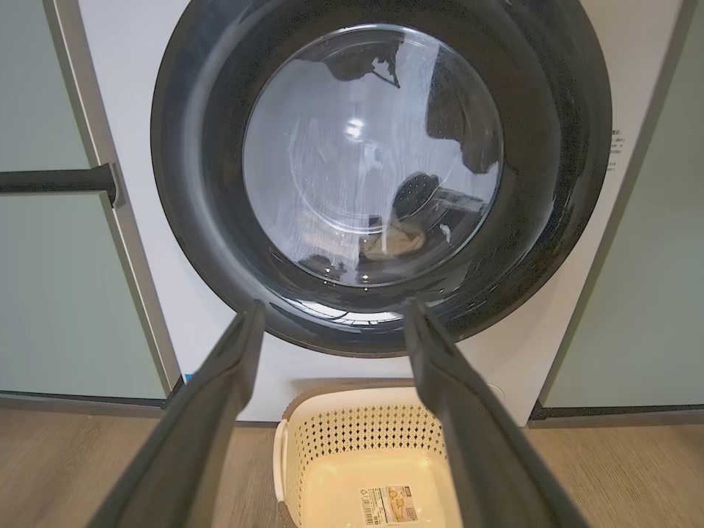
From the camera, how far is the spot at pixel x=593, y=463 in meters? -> In camera coordinates, the spot at pixel x=593, y=463 has a depth of 0.624 m.
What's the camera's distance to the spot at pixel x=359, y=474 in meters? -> The spot at pixel x=359, y=474 lies at roughly 0.594 m from the camera.
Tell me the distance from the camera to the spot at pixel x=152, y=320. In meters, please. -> The estimated depth of the spot at pixel x=152, y=320 from the camera is 0.536 m.
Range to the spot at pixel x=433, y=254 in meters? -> In this image, the depth of the spot at pixel x=433, y=254 is roughly 0.477 m.
